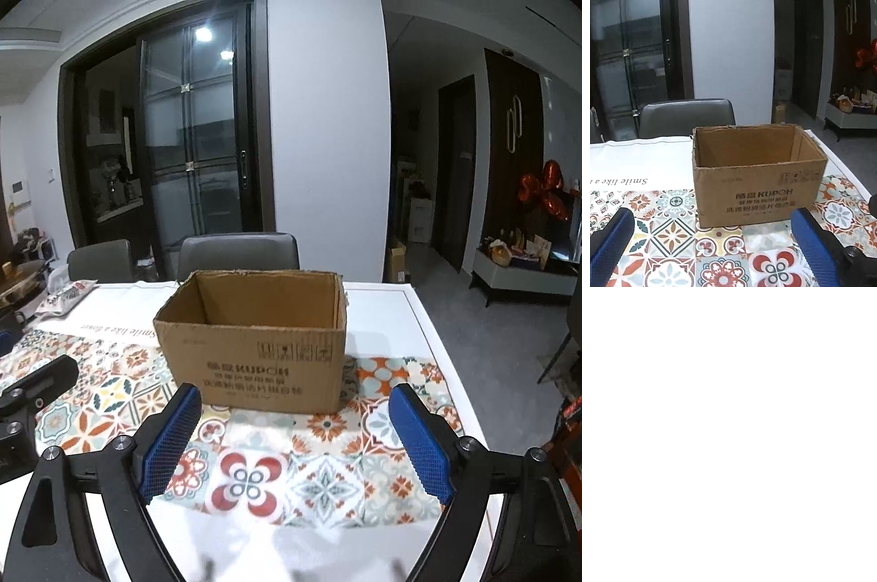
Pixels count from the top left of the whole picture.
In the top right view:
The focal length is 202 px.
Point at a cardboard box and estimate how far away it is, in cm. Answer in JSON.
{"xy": [759, 192], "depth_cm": 33.3}
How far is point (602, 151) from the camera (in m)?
0.677
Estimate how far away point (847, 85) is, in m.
2.115
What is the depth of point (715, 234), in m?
0.372
